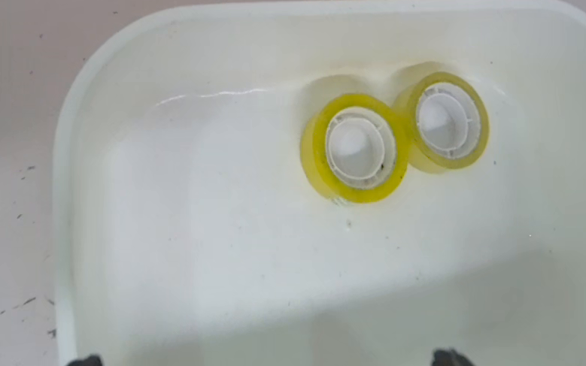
Is the camera closer to the spot at (122, 47) than to the spot at (321, 217)? Reply YES or NO.
YES.

Say which is nearer to the lens: the spot at (96, 363) or the spot at (244, 122). Tell me briefly.
The spot at (96, 363) is the nearer one.

The spot at (535, 167) or the spot at (453, 17), which one's closer? Tell me briefly.
It's the spot at (453, 17).

